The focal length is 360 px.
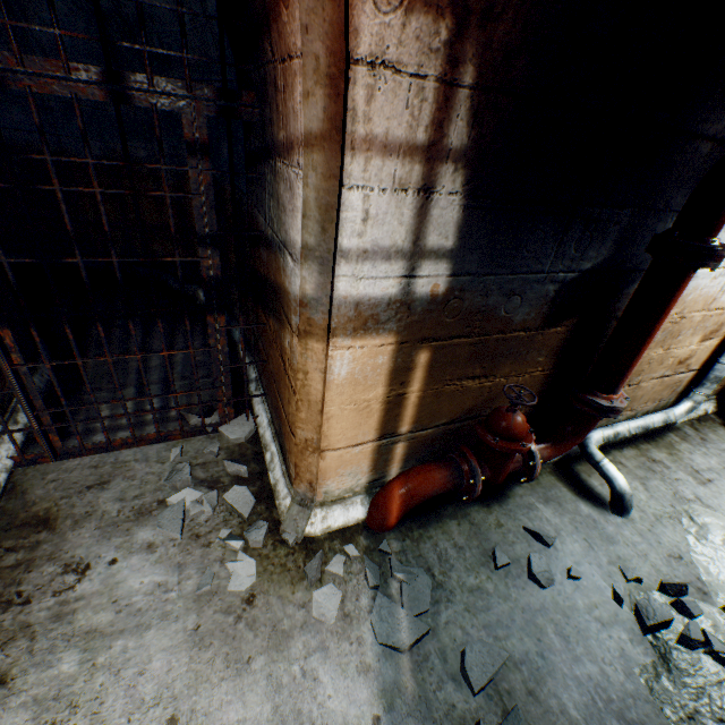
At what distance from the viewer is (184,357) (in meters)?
3.58

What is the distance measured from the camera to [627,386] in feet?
9.68

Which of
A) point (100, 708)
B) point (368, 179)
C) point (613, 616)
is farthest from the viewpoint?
point (613, 616)

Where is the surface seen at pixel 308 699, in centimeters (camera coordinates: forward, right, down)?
(158, -24, 147)

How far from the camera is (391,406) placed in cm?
197

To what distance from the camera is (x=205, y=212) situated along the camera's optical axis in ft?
6.40

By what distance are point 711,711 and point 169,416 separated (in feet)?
11.7

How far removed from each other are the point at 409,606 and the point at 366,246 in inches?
71.3

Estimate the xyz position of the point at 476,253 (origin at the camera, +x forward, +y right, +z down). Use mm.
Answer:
(1621, 509, -489)

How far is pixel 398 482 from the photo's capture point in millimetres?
2258

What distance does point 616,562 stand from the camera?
2305 mm

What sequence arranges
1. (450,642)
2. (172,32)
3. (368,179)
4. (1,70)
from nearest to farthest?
(368,179)
(450,642)
(172,32)
(1,70)

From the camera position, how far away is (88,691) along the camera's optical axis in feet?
4.99

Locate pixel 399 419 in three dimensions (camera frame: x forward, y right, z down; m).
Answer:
(2.06, 0.21, 0.32)

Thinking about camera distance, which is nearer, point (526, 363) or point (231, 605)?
point (231, 605)

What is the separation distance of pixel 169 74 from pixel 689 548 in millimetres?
5787

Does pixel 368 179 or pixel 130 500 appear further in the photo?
pixel 130 500

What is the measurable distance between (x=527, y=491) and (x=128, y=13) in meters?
5.30

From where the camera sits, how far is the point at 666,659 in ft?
6.11

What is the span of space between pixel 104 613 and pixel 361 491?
4.65 ft

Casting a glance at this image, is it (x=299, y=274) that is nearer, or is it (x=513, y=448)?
(x=299, y=274)

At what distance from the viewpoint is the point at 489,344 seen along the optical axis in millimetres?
2004

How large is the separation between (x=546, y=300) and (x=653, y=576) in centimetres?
187
